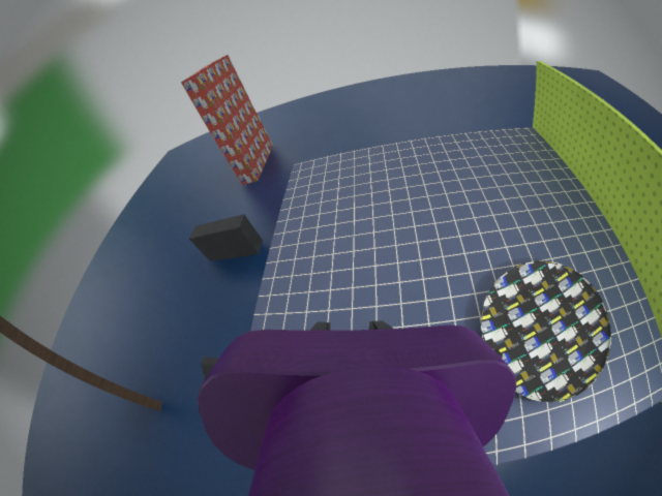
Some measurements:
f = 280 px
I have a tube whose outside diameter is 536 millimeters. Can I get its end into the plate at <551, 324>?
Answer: no
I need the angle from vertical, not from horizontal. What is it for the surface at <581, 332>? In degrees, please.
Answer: 90 deg
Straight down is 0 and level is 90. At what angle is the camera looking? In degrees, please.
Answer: 43 deg
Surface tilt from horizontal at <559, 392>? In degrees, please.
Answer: 21 deg
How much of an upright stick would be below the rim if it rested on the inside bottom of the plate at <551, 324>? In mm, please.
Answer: 19 millimeters
